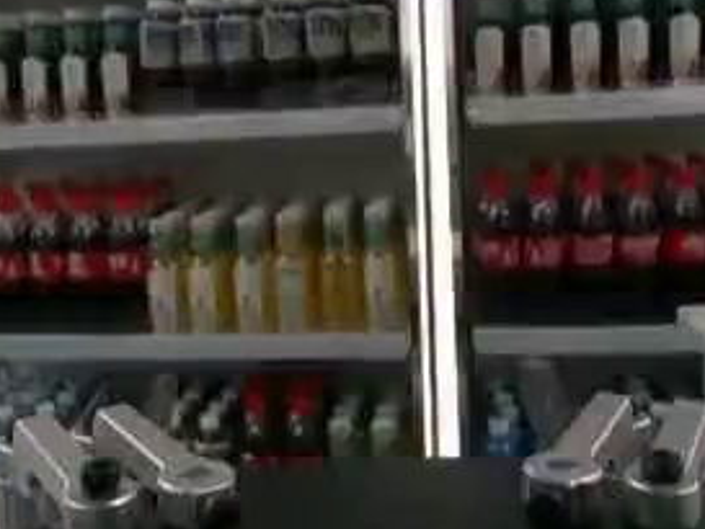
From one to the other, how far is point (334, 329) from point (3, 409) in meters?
0.59

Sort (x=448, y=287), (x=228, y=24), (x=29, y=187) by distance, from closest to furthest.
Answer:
(x=448, y=287) < (x=228, y=24) < (x=29, y=187)

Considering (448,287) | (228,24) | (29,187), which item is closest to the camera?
(448,287)

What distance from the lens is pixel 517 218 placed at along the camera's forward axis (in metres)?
1.35

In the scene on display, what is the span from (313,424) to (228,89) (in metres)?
0.57

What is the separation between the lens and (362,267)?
4.534 feet

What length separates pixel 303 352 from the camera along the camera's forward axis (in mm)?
1374

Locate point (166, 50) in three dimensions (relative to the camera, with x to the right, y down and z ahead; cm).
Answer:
(-31.2, -35.8, 140.4)

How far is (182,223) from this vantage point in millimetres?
1467

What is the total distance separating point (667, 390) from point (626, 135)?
0.46 metres

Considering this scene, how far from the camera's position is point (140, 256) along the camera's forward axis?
1432mm

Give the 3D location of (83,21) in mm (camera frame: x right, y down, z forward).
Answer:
(-461, -415, 1429)

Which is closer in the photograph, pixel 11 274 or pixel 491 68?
pixel 491 68

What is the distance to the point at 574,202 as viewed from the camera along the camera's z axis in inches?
52.96

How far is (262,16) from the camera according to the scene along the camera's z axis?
139.5cm

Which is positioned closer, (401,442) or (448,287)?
(448,287)

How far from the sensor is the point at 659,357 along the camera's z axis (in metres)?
1.54

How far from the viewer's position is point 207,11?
1.40 m

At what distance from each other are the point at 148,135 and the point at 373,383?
59.1cm

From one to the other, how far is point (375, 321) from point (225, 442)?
1.075 feet

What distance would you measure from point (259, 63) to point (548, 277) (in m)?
0.58

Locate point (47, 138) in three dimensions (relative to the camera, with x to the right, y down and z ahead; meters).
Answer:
(-0.512, -0.212, 1.411)

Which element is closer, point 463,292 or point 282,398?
point 463,292
